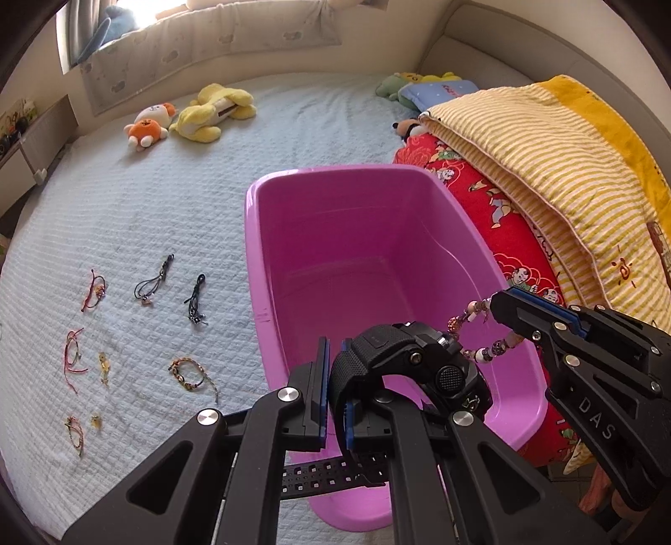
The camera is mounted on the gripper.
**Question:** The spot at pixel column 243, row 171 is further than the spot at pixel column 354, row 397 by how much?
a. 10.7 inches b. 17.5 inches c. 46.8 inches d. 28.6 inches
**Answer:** b

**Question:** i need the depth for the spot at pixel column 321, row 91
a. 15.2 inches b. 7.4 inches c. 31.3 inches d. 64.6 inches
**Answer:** c

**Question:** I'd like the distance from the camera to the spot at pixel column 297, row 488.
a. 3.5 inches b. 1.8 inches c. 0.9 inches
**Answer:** a

